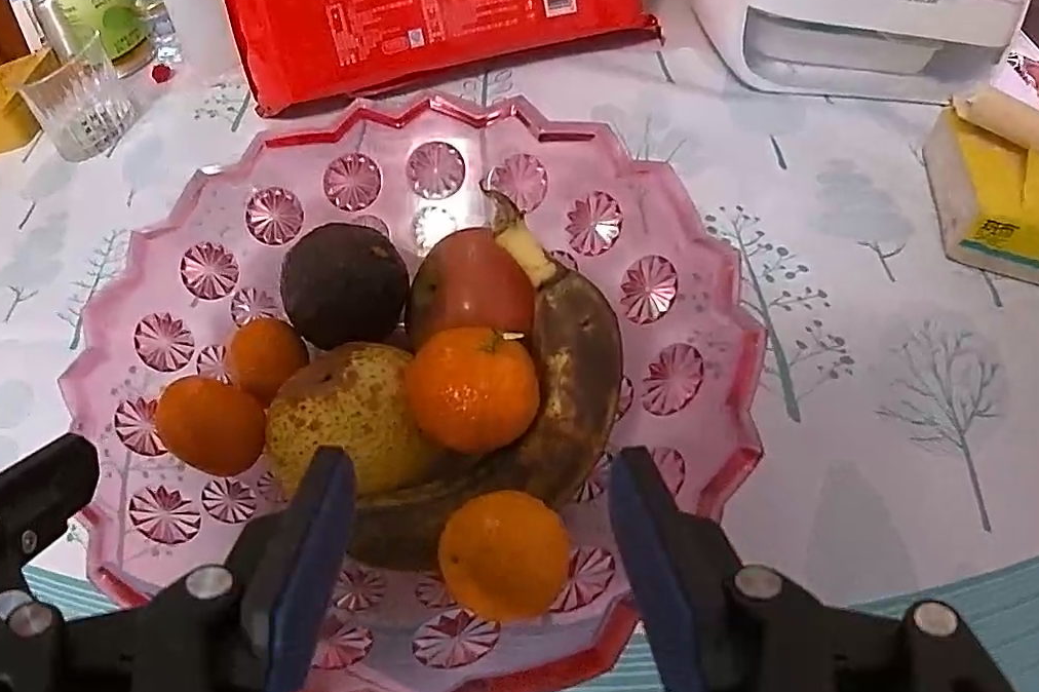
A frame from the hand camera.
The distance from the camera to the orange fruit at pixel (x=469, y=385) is 201 millimeters.
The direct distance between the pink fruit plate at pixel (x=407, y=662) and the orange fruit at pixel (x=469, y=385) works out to 92 millimeters.
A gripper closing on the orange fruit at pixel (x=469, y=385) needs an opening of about 45 millimeters.
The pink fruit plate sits 168 millimeters from the camera.
